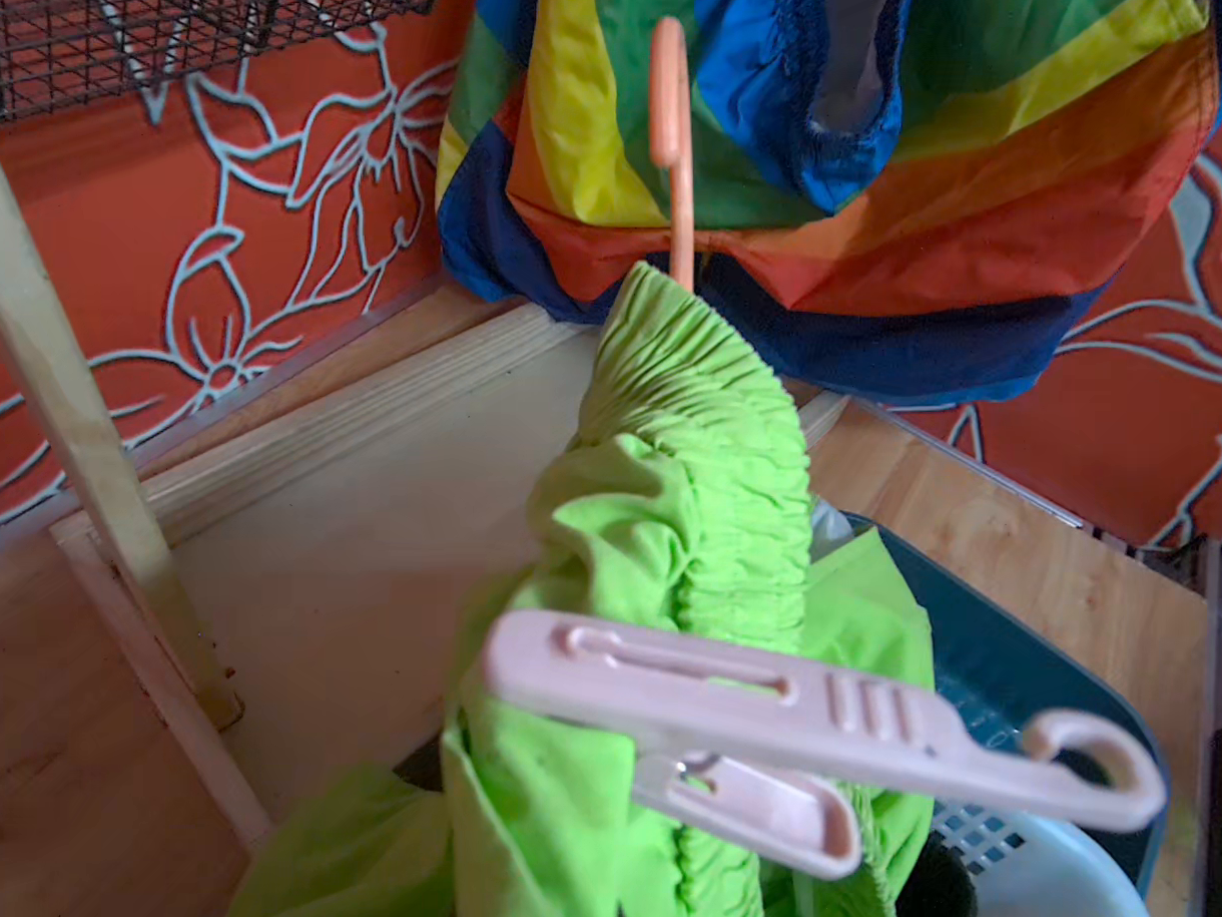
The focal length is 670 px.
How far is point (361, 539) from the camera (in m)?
0.466
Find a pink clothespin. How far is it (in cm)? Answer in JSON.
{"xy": [783, 735], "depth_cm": 9.4}
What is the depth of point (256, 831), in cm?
34.9
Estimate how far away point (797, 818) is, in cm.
10.9
